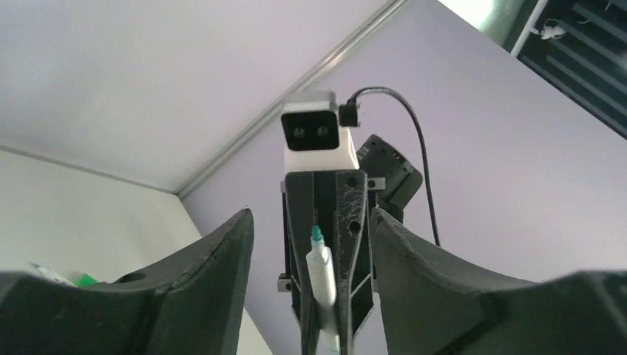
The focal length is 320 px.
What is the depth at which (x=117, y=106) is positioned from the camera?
1.996 feet

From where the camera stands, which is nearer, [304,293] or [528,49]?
[304,293]

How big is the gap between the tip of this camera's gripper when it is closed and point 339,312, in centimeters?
6.1

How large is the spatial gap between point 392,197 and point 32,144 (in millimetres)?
631

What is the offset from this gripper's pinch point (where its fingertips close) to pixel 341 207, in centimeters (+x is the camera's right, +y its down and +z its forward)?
(1.9, 0.2, 6.6)

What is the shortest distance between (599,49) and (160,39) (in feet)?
8.623

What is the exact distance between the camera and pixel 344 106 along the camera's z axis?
0.236 meters

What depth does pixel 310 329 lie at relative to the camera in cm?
16.6

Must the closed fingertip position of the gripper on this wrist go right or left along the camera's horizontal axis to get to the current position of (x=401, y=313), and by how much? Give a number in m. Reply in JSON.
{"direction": "right", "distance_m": 0.028}

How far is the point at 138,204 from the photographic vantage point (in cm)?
71.8

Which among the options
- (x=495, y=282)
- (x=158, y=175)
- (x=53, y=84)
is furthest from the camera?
(x=158, y=175)

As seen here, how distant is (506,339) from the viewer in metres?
0.049

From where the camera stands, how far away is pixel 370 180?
243mm

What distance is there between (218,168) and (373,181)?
2.531 ft

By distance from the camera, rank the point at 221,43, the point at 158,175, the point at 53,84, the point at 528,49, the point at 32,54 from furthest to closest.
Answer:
the point at 528,49
the point at 158,175
the point at 221,43
the point at 53,84
the point at 32,54

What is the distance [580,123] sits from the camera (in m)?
0.738

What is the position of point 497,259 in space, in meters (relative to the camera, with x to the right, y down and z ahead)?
(0.412, 0.184, 0.713)

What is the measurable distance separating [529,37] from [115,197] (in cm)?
281.7

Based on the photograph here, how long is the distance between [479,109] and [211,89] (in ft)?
2.158

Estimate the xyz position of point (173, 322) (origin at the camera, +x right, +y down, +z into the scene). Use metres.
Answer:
(-0.029, 0.029, 0.064)

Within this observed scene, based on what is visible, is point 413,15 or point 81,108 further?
point 413,15

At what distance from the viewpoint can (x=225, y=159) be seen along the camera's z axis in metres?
0.931

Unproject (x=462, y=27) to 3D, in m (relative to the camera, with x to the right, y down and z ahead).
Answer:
(0.401, -0.411, 0.857)

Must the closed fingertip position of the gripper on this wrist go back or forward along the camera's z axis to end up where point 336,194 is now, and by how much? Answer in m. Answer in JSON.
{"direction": "forward", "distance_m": 0.073}

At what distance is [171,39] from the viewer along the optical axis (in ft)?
1.894

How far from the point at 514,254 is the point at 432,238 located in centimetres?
17.8

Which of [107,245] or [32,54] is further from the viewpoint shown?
[107,245]
